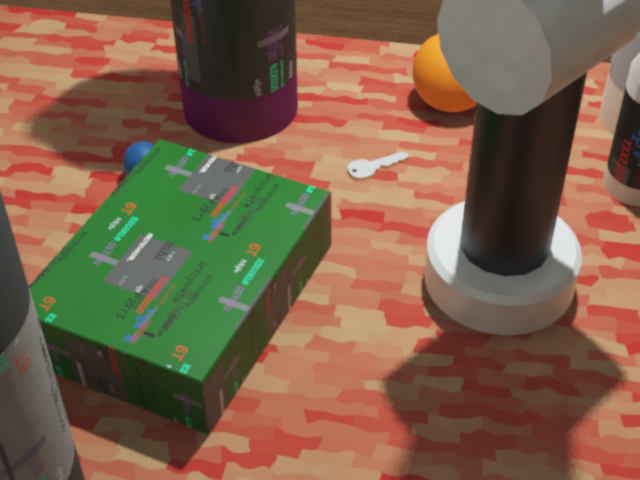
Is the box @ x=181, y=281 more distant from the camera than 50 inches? No
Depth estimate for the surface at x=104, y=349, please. About 23.2 inches
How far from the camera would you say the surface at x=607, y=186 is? About 29.3 inches
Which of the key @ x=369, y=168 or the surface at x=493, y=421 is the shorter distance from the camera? The surface at x=493, y=421
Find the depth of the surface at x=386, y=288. About 26.9 inches
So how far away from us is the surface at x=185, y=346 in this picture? About 23.0 inches
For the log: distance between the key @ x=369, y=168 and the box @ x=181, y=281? About 7.8 inches
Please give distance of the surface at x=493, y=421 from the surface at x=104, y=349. About 8.8 inches
